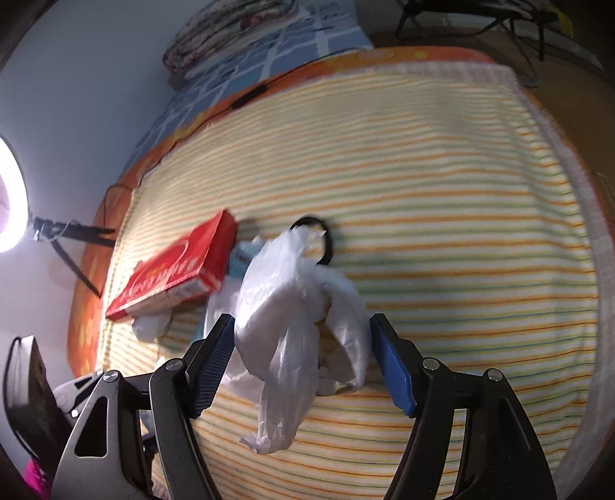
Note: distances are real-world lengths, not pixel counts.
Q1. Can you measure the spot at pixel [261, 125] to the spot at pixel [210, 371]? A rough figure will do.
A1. 252 mm

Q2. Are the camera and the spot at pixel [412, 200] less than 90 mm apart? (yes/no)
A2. No

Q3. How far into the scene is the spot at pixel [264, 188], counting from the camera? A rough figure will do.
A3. 200 mm

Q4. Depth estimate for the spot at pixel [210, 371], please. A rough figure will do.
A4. 77 mm

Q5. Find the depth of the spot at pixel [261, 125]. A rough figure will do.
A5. 239 mm

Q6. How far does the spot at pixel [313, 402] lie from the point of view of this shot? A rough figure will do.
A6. 122 mm

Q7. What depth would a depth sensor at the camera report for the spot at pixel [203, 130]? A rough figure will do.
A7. 293 mm

